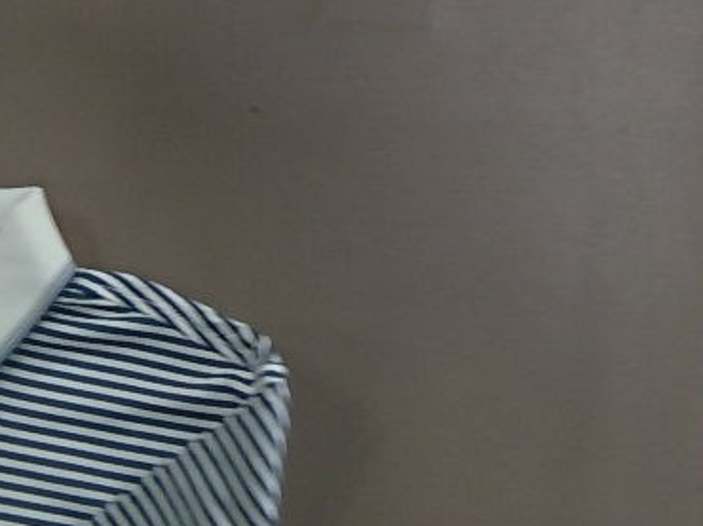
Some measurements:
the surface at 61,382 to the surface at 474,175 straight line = 0.200 m
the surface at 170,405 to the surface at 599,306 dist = 0.186 m
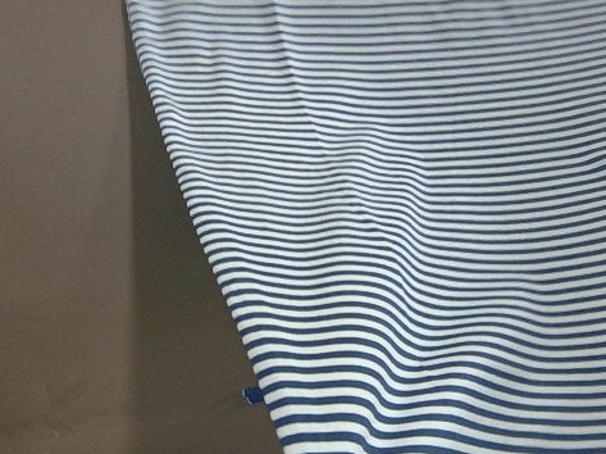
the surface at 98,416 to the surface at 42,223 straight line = 0.106 m
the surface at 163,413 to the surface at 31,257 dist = 0.110 m
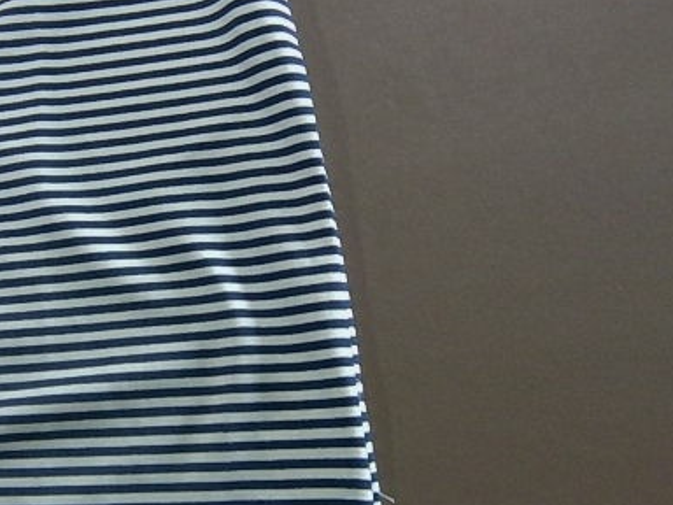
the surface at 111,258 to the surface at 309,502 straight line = 0.110 m
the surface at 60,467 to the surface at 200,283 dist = 0.080 m
